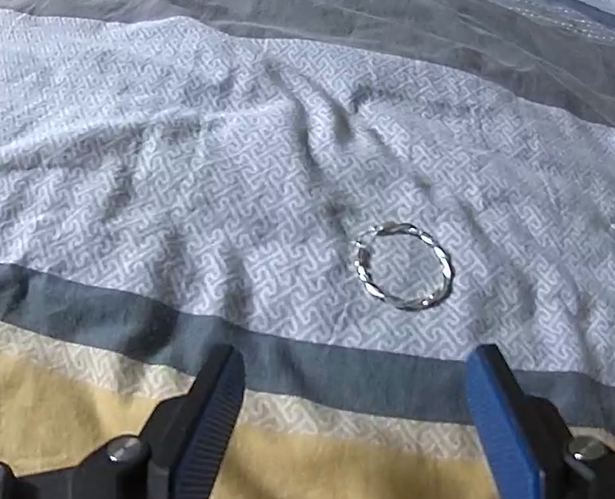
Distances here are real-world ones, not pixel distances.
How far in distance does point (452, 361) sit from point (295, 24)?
0.225 m

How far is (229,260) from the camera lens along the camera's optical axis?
187 mm

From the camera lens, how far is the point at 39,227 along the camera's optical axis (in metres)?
0.182

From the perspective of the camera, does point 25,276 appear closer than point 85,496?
No

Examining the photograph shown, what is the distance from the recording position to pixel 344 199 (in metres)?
0.210

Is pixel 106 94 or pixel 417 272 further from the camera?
pixel 106 94

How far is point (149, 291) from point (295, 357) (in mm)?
59

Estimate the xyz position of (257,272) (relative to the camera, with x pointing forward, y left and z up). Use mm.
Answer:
(186, 19, -9)

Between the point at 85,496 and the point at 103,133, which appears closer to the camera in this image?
the point at 85,496

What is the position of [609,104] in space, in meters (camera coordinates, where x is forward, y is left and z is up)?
(0.296, -0.219, 0.105)

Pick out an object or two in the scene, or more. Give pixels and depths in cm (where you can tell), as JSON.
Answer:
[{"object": "bed", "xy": [283, 25], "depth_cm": 28.5}, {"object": "twisted silver bangle", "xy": [404, 265]}]

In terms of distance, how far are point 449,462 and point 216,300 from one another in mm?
101

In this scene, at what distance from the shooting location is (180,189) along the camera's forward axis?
20.2 cm

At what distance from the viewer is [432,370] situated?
0.171 m

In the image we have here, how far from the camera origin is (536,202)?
22.8 cm

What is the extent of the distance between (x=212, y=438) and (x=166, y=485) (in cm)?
2.3

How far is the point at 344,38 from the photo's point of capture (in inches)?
11.16

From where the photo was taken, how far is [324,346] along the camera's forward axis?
174 millimetres
